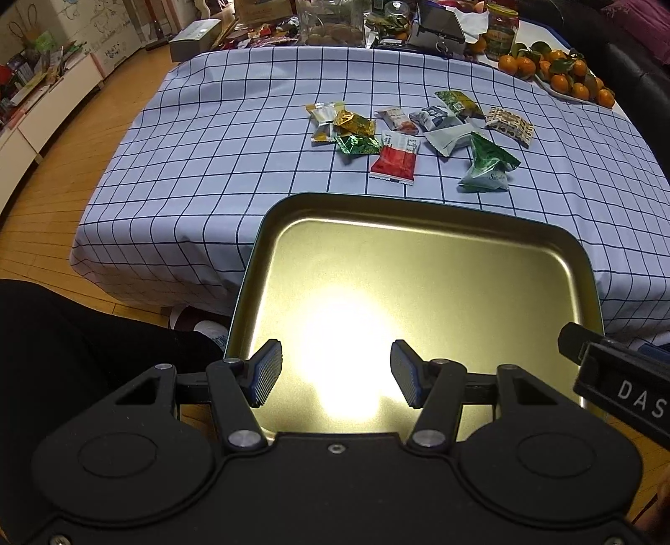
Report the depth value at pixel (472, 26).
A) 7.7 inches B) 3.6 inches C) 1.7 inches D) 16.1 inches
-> D
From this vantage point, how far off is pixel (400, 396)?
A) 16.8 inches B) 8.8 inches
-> B
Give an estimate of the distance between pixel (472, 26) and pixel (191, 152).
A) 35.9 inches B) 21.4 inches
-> B
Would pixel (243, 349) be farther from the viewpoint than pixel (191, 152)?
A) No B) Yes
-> A
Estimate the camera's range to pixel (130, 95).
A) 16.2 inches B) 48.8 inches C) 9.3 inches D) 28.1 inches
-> B
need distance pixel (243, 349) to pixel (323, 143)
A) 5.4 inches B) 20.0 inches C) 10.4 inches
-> C
